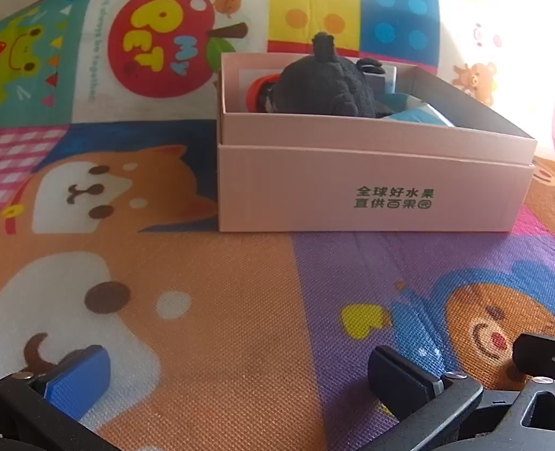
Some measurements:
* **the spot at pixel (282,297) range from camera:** 183 millimetres
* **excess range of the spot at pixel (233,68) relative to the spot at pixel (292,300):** 144 millimetres
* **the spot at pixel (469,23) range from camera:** 405 millimetres
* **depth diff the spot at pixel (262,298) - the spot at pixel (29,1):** -617 millimetres
